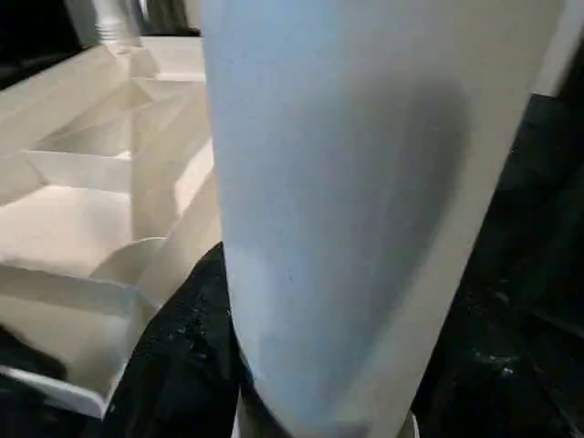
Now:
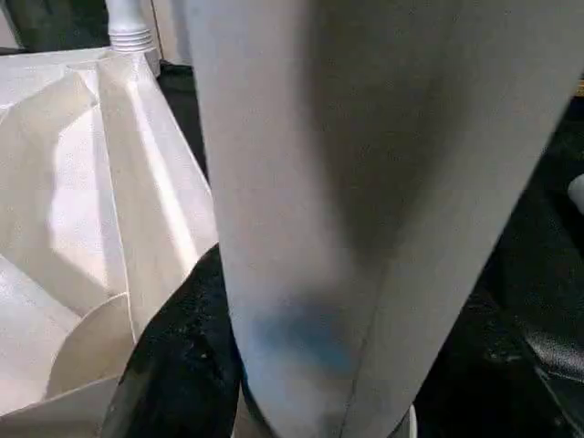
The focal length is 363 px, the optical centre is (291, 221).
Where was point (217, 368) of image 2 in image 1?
on the gripper
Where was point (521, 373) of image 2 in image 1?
on the gripper
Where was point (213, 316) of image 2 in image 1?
on the gripper
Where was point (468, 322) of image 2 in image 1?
on the gripper
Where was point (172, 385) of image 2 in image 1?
on the gripper
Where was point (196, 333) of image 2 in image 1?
on the gripper
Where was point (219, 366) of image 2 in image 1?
on the gripper
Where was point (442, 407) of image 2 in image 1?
on the gripper
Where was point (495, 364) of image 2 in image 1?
on the gripper
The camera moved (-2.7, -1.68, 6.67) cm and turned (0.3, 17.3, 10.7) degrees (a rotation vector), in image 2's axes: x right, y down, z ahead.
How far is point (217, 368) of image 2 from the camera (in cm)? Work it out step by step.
Match in image 1: it moves with the camera, so can't triangulate
Estimated depth: about 6.8 cm
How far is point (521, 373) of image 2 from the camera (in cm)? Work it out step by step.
Match in image 1: it moves with the camera, so can't triangulate
Estimated depth: about 6.2 cm
